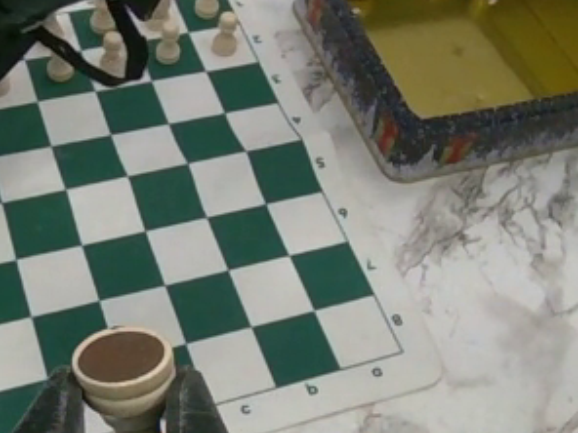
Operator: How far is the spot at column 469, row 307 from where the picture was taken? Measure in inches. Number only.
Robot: 19.3
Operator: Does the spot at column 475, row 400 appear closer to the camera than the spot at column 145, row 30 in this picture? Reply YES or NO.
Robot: YES
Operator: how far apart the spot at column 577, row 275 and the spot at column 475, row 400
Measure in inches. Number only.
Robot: 4.4
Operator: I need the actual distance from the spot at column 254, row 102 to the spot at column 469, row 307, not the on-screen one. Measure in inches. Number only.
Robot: 7.3
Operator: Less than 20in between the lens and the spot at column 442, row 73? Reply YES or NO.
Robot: NO
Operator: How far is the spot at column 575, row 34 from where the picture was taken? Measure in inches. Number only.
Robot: 23.8
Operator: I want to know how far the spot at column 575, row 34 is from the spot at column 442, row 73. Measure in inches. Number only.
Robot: 3.5
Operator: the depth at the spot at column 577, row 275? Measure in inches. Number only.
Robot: 20.4
